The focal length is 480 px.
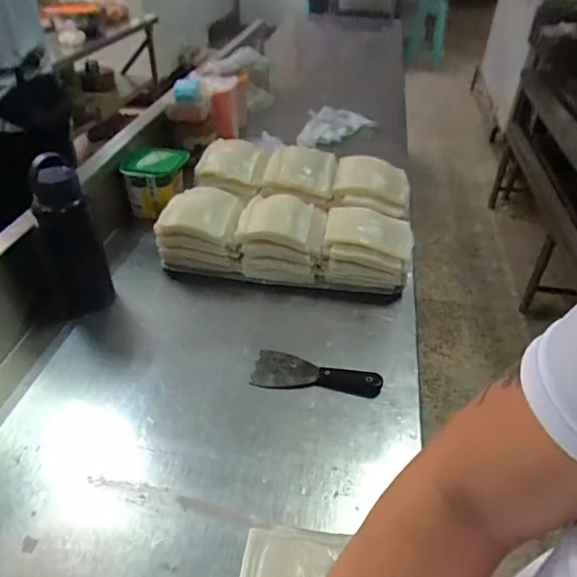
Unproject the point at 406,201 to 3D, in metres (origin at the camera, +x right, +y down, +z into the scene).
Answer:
(0.266, -0.196, 1.090)

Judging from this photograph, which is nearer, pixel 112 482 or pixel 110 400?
pixel 112 482

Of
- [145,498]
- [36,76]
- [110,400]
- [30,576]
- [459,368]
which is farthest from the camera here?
[459,368]

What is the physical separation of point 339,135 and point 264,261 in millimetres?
774

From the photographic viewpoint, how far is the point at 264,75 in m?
1.88

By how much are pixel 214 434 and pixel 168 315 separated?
0.27 meters

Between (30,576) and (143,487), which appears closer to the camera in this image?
(30,576)

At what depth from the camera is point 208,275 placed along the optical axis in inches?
37.15

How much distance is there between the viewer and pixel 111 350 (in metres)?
0.79

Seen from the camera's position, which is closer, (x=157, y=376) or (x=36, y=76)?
(x=157, y=376)

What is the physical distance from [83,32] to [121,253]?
5.461 ft

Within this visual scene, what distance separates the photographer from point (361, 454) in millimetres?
665

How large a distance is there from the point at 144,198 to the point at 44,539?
71.9 centimetres

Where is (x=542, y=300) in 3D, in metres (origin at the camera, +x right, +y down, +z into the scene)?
(1.100, 0.053, 2.095)

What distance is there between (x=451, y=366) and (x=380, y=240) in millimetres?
1177

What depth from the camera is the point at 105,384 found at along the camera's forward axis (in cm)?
75.4

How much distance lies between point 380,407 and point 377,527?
1.278 ft

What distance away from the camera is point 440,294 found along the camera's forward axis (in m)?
2.26

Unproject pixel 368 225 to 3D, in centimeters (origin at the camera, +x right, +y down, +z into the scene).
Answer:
(15.2, -12.0, 91.8)

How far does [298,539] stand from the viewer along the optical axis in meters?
0.57

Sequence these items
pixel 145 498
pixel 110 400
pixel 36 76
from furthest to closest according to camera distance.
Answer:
pixel 36 76 → pixel 110 400 → pixel 145 498

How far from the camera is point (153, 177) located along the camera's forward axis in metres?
1.05

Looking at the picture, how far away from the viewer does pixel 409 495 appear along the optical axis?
1.102 feet
